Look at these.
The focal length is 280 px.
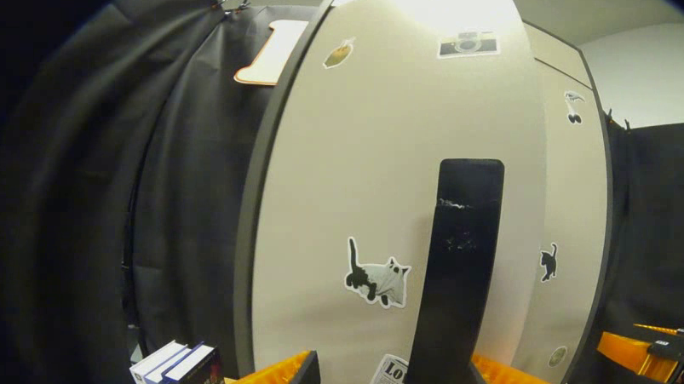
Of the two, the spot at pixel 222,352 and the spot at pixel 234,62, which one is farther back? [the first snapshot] My answer is the spot at pixel 234,62.
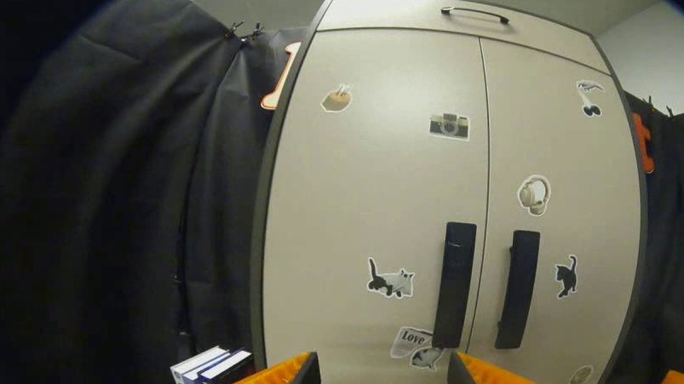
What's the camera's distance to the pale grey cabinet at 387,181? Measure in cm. Its depth is about 28.7 centimetres.
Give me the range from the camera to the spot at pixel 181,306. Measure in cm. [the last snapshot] 63.0 centimetres or so.
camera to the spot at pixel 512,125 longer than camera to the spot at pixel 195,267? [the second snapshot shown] no
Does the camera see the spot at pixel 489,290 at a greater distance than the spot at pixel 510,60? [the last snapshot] no
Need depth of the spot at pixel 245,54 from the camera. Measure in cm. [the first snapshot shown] Close to 68.7 centimetres.
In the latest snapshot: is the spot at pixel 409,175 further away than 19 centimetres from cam yes
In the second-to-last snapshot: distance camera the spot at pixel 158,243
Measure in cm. Close to 56.9 centimetres.
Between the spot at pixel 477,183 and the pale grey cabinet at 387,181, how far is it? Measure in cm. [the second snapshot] Just about 9.9 centimetres.
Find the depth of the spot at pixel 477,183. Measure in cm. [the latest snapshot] Roughly 27.1 centimetres.
